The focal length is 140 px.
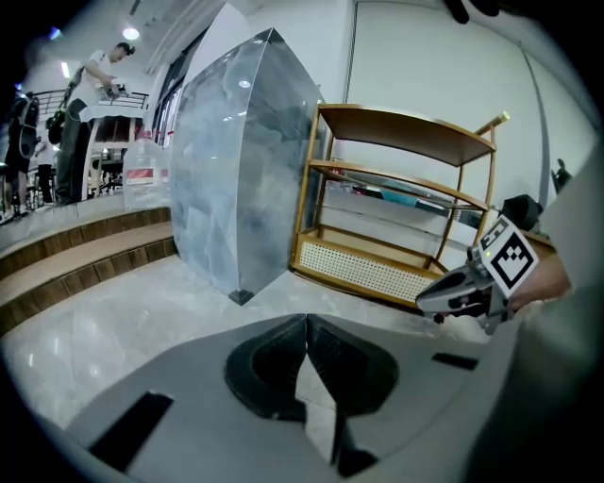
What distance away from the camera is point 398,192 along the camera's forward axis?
1.970 feet

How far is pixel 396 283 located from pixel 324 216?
507mm

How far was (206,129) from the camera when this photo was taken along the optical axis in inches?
11.51

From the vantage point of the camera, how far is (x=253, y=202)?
346mm

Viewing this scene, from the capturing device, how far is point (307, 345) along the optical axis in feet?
0.322

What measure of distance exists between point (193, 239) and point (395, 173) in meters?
0.711

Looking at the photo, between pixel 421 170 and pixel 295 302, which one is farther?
pixel 421 170

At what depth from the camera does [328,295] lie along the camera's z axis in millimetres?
525

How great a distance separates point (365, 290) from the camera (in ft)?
1.602

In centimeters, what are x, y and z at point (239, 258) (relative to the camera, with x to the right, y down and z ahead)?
(-16.8, 4.4, 35.5)

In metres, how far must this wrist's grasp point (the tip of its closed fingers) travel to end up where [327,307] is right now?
0.408

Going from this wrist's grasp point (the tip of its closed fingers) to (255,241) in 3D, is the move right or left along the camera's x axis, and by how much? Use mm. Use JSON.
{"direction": "left", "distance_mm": 145}

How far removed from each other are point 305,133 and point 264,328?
0.585 meters

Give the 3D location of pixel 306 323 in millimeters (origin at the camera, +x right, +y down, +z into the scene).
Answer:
(2, 62, 98)

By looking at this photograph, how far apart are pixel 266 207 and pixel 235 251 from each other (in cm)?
15.3

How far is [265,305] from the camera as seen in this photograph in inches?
17.15

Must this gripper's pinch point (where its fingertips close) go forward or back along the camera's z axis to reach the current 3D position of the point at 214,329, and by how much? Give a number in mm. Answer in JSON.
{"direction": "forward", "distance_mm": 201}

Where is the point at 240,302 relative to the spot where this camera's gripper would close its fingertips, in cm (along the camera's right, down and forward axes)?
(-20.5, 13.8, 29.5)

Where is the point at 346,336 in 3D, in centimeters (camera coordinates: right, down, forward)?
(2.4, 5.1, 6.6)

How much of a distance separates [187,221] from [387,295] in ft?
2.580

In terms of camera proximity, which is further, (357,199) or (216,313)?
(357,199)

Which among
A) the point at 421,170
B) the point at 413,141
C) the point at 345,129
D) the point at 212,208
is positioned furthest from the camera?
the point at 421,170

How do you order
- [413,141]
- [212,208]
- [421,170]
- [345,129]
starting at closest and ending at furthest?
[212,208]
[413,141]
[345,129]
[421,170]

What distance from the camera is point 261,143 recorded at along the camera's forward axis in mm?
303

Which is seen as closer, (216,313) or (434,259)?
(216,313)

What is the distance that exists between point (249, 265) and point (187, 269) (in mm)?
371

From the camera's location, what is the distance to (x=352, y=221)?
0.738 metres
